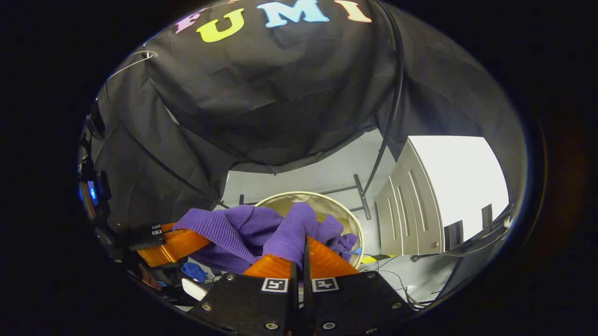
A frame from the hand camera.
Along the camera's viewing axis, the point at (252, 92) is 66 centimeters out.
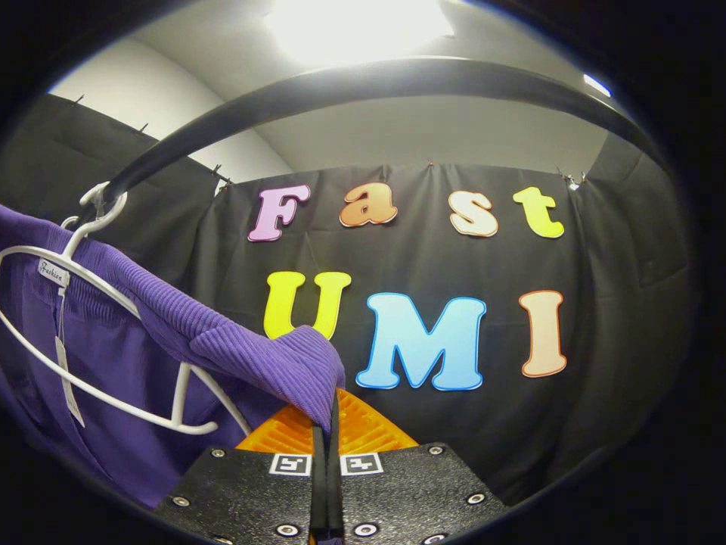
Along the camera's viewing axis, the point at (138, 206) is 92 centimeters out.
